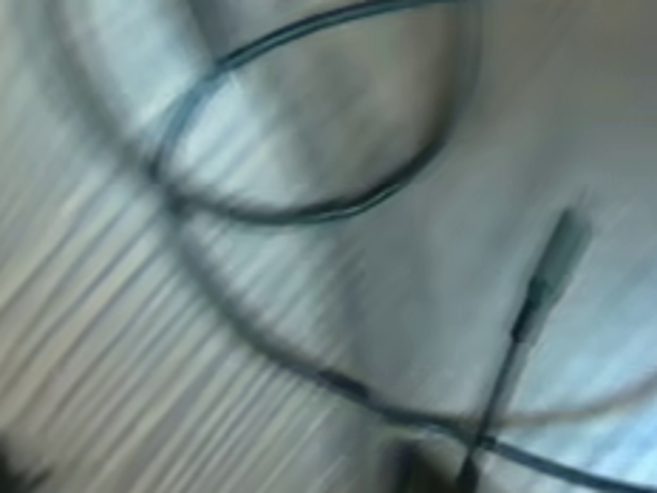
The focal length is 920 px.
The 3D distance between the surface at <41, 15> and the surface at <301, 451> comes to 17.1cm.
The surface at <287, 420> sits 32.1cm from the camera.
Along the camera's viewing axis, the surface at <485, 111> is 29.0cm out.
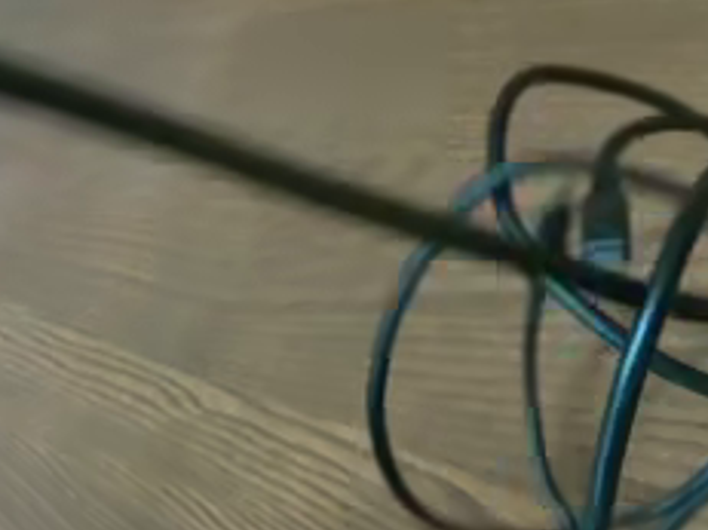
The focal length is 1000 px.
The 3D distance between the surface at <360, 191> and the surface at <366, 525> comes to 14.6cm.
The surface at <657, 500> sits 29.3cm from the camera.
Along the camera's viewing axis, the surface at <93, 369> is 59.5cm out.
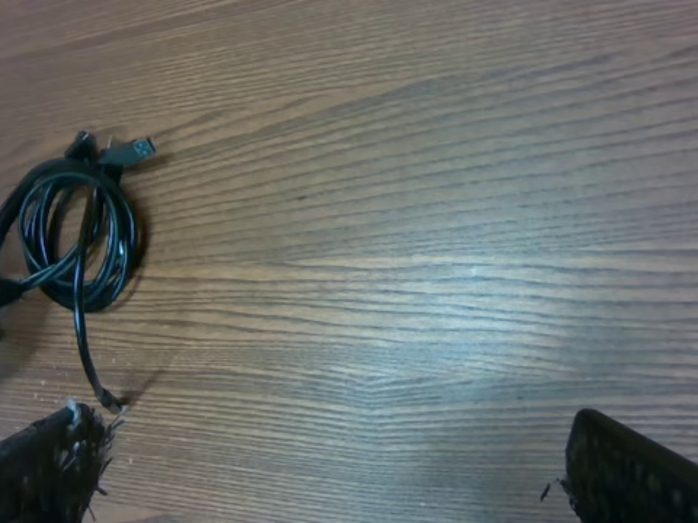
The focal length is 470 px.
The 3D distance between the surface at <300, 453> and the surface at <233, 116> comes to 24.0cm.
The surface at <300, 453> sits 28.6cm from the camera.
Along the camera's viewing axis, the surface at <662, 298> is 25.1cm out.
